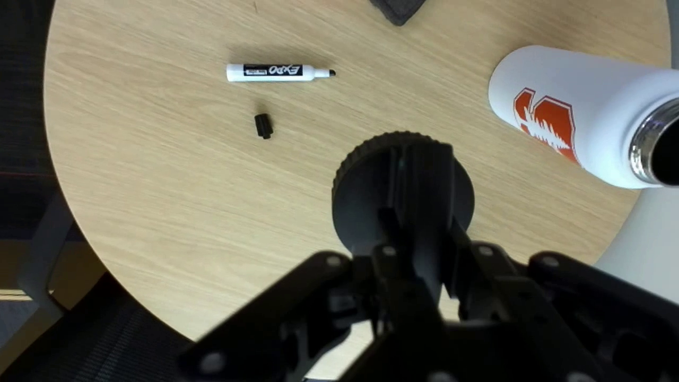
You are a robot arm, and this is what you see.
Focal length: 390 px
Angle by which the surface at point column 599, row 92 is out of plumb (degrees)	1
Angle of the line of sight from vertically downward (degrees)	26
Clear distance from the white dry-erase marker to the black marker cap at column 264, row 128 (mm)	39
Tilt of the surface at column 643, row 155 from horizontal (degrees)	89
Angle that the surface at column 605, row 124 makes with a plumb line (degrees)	19
